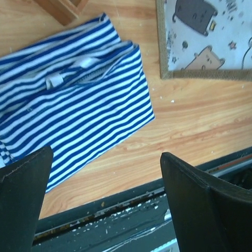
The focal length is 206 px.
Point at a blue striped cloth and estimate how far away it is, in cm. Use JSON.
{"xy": [60, 99], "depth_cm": 23.9}
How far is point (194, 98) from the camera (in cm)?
35.9
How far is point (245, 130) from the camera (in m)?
0.459
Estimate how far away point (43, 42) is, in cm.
22.0
